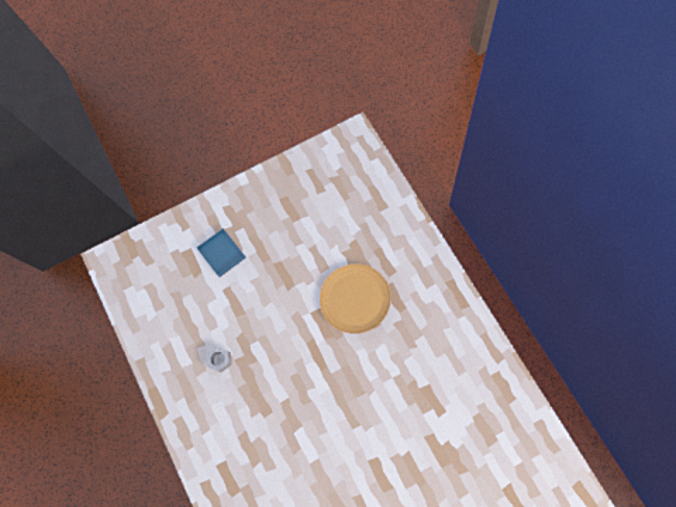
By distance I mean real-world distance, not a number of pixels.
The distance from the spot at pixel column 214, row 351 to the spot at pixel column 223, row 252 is 7 inches.
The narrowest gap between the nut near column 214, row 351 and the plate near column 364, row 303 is 7 inches.
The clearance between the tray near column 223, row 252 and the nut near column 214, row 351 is 5 inches.
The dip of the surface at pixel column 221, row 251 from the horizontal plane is 0 deg.
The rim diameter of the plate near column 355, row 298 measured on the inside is 5 inches.
